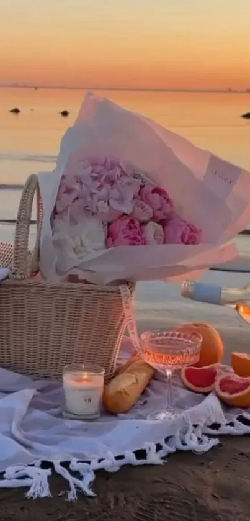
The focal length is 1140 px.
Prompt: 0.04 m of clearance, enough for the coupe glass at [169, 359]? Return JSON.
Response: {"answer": false}

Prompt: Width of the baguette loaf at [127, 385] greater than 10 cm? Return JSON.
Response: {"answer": false}

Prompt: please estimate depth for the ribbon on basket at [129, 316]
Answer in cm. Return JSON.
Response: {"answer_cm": 198.8}

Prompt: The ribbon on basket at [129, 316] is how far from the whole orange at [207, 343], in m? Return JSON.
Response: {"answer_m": 0.214}

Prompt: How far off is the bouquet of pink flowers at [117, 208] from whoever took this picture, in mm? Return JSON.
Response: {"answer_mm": 1974}

